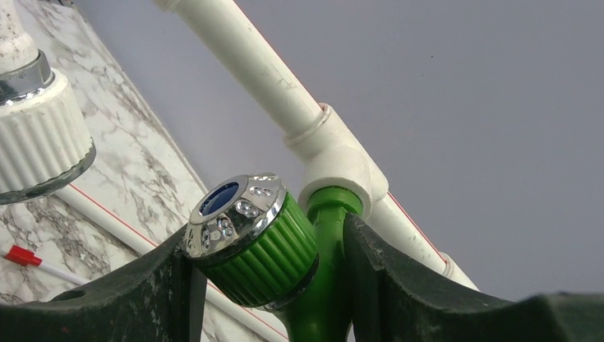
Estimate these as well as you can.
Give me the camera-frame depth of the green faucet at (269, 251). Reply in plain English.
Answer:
The green faucet at (269, 251) is at a depth of 10.5 centimeters.
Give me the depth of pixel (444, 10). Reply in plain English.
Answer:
Pixel (444, 10) is at a depth of 54.6 centimeters.
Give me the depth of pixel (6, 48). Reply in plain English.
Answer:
Pixel (6, 48) is at a depth of 8.1 centimeters.
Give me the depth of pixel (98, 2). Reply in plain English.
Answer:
Pixel (98, 2) is at a depth of 72.7 centimeters.
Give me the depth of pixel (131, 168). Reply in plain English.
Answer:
Pixel (131, 168) is at a depth of 60.1 centimeters.
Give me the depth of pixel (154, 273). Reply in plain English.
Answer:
Pixel (154, 273) is at a depth of 8.4 centimeters.
